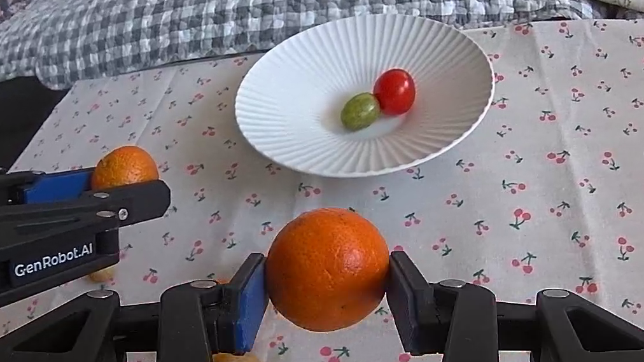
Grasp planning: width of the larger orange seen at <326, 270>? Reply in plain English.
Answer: Probably around 3.3 cm.
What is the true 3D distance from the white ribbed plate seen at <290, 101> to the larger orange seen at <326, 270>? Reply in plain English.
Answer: My estimate is 31.0 cm.
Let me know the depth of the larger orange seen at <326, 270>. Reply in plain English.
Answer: It's 12.0 cm away.
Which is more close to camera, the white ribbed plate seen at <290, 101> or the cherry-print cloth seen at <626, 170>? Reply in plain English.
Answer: That would be the cherry-print cloth.
